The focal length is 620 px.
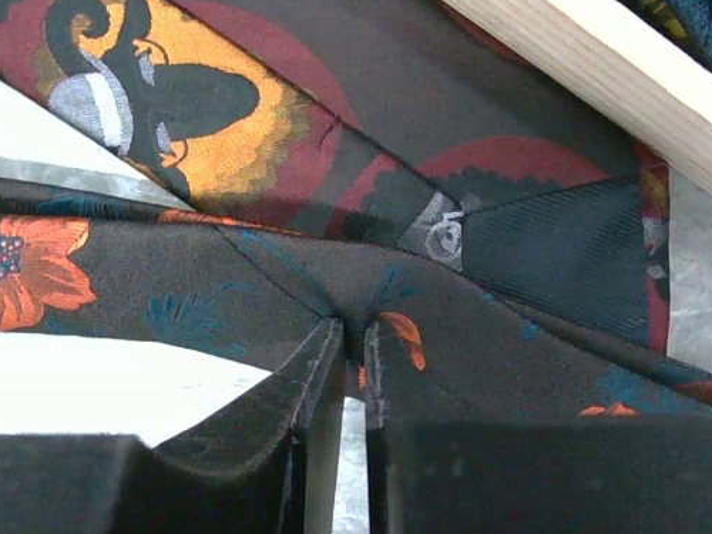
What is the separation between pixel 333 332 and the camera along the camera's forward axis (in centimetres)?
13.4

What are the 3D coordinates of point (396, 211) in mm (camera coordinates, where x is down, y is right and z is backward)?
(-13, 10, -147)

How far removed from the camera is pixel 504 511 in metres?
0.03

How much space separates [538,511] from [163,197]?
13.5 cm

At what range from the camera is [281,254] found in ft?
0.48

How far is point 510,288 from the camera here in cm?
15.5

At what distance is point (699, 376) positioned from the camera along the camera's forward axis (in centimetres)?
16.0

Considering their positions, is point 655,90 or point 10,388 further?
point 10,388

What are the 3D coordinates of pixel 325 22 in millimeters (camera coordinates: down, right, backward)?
(-55, -7, -138)

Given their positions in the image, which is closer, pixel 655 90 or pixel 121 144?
pixel 655 90

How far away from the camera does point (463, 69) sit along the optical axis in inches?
5.50

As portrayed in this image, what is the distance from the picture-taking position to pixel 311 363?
0.11 m

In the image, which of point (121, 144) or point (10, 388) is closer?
point (121, 144)

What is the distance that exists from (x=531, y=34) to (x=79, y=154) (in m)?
0.11

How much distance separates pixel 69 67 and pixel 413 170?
80 millimetres

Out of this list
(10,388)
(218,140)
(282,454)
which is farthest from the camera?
(10,388)

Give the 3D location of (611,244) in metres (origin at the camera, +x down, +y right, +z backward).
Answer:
(-0.006, 0.064, -0.152)

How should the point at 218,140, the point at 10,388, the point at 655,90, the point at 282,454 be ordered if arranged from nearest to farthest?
the point at 282,454, the point at 655,90, the point at 218,140, the point at 10,388

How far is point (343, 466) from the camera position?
17.2cm

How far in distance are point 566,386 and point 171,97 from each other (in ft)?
0.38

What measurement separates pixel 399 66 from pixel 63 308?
0.10 m

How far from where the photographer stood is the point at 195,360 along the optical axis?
0.16 meters

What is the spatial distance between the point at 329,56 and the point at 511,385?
0.289ft
